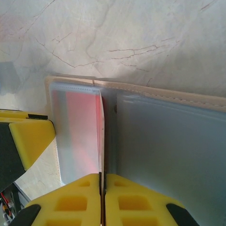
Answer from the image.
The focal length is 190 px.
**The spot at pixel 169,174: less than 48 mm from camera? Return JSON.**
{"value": false}

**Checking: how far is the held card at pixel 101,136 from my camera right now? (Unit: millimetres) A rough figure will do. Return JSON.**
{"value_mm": 121}

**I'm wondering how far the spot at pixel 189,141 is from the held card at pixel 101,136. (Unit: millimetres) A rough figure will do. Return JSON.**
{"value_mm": 53}

